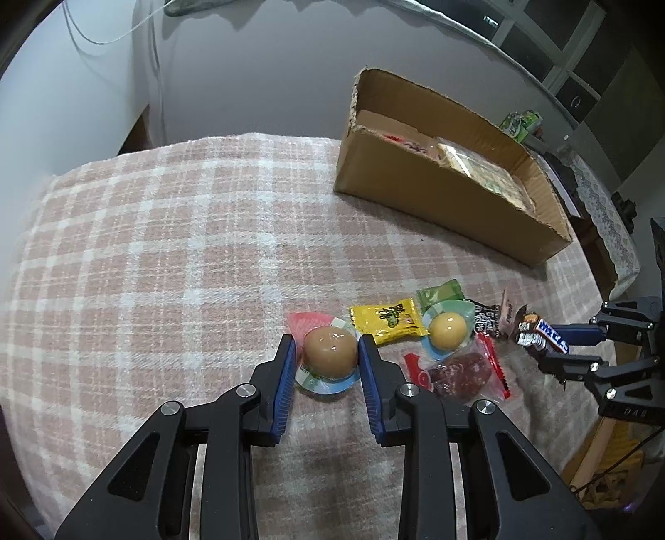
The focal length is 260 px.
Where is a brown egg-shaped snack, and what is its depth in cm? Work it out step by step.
Position in the image: (331, 349)
Endpoints: (330, 326), (330, 378)
Apparent size = 378 - 326 = 52 px
True size ≈ 2.4 cm
Distance = focal length × true size / apparent size = 260 × 2.4 / 52 = 12.0 cm
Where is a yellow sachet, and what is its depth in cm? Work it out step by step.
Position in the image: (389, 323)
Endpoints: (386, 304), (391, 341)
Apparent size = √((391 - 386)² + (341 - 304)²) = 37 px
True size ≈ 2.3 cm
Distance = focal length × true size / apparent size = 260 × 2.3 / 37 = 16.2 cm
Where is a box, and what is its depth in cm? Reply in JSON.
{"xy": [377, 169], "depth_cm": 16.7}
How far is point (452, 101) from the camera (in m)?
0.229
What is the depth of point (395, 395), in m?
0.076
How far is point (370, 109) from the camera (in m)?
0.260
